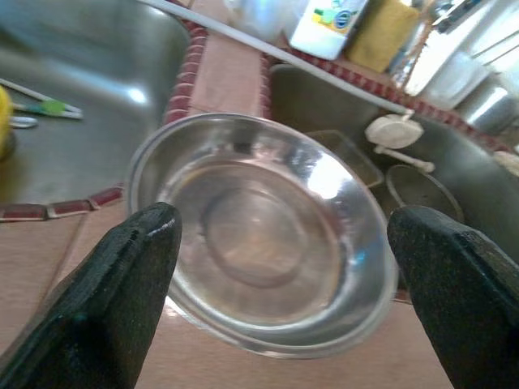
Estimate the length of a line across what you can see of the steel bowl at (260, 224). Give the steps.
True span: about 15.0 cm
Endpoints: (207, 114), (324, 355)
Apparent span = sqrt((324 - 207)^2 + (355 - 114)^2) = 268 px
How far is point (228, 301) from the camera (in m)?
0.170
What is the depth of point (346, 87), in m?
0.425
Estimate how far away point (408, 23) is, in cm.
45.0
